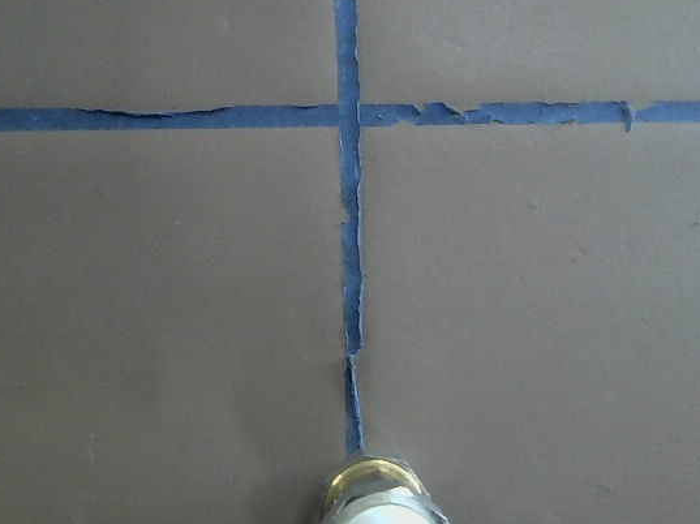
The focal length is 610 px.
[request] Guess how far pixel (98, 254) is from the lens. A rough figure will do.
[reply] 0.26 meters
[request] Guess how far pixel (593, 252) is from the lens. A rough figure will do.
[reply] 0.27 meters
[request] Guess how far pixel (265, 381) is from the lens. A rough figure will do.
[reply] 0.26 meters
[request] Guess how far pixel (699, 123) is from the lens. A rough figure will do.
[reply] 0.28 meters
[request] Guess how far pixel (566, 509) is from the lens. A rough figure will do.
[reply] 0.25 meters
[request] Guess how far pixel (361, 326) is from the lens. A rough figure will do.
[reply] 0.26 meters
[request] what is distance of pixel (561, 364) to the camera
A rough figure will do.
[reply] 0.26 meters
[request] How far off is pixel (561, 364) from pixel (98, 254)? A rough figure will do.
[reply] 0.20 meters
